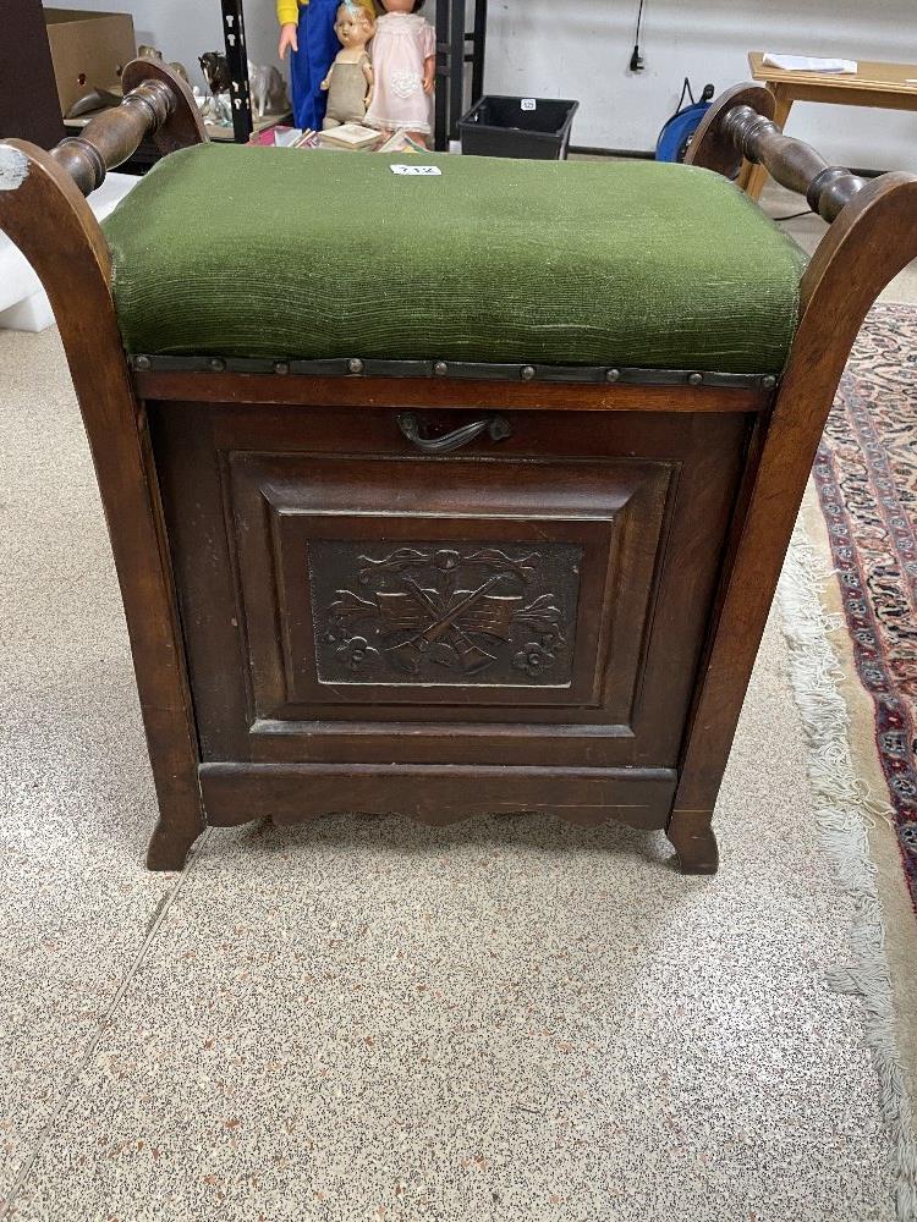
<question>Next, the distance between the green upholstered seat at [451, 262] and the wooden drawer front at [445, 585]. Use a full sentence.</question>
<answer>The distance of the green upholstered seat at [451, 262] from the wooden drawer front at [445, 585] is about 9.5 inches.</answer>
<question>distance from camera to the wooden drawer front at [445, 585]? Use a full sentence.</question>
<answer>In this image, the depth of the wooden drawer front at [445, 585] is roughly 42.4 inches.</answer>
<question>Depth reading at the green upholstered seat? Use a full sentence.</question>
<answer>The distance between the lens and the green upholstered seat is 38.2 inches.</answer>
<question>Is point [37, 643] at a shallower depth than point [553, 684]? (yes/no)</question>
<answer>No.</answer>
